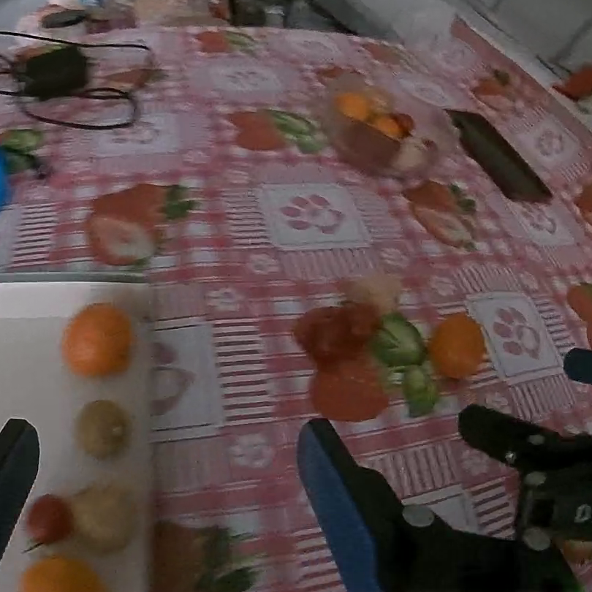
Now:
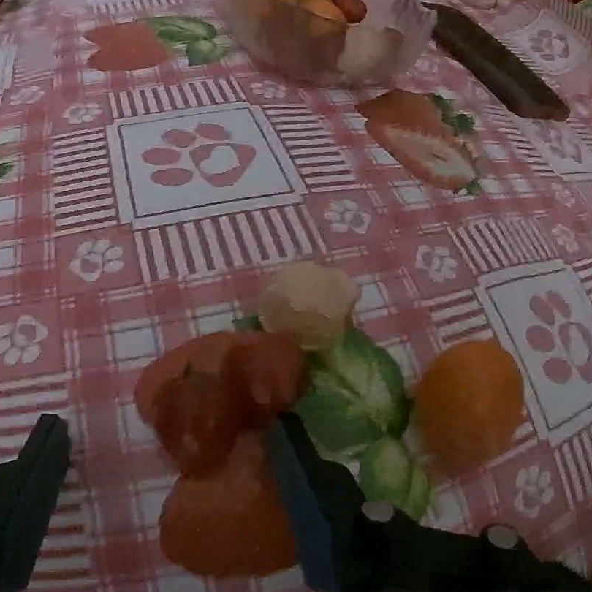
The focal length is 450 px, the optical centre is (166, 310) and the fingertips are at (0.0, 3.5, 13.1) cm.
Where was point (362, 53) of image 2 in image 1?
[409, 160]
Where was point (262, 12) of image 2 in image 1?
[348, 124]
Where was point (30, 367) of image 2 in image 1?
[232, 313]
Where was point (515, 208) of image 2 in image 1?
[496, 261]
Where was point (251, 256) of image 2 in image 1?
[344, 272]
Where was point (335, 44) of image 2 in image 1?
[393, 152]
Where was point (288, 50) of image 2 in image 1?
[363, 152]
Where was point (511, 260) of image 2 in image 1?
[488, 288]
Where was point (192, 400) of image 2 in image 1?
[327, 330]
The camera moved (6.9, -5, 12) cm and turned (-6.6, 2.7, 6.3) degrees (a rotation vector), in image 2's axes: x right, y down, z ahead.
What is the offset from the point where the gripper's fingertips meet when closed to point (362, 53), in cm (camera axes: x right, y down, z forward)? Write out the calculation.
Match in image 1: (409, 160)
Lens distortion: too large to triangulate
Estimated depth ~ 18.3 cm
Right of the camera ~ 9.9 cm
Down from the camera ~ -12.9 cm
Offset = (right, down, depth) - fingertips = (9.9, -12.9, 18.3) - (0.0, 3.5, 13.1) = (9.9, -16.4, 5.2) cm
Would the fingertips close on that exact spot? no
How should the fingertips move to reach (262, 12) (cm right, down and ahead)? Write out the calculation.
Match in image 1: (348, 124)
Lens distortion: too large to triangulate
Estimated depth ~ 18.4 cm
Right of the camera ~ 4.8 cm
Down from the camera ~ -14.9 cm
Offset = (right, down, depth) - fingertips = (4.8, -14.9, 18.4) - (0.0, 3.5, 13.1) = (4.8, -18.4, 5.3) cm
Would the fingertips close on that exact spot? no
